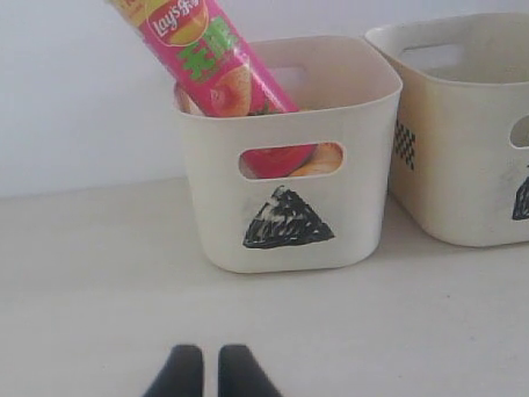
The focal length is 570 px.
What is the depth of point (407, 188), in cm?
50.7
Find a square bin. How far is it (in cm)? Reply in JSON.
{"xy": [317, 221], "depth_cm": 44.5}
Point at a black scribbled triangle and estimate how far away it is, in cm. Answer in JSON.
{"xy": [285, 221], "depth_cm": 44.5}
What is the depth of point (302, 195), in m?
0.43
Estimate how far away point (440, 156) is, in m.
0.45
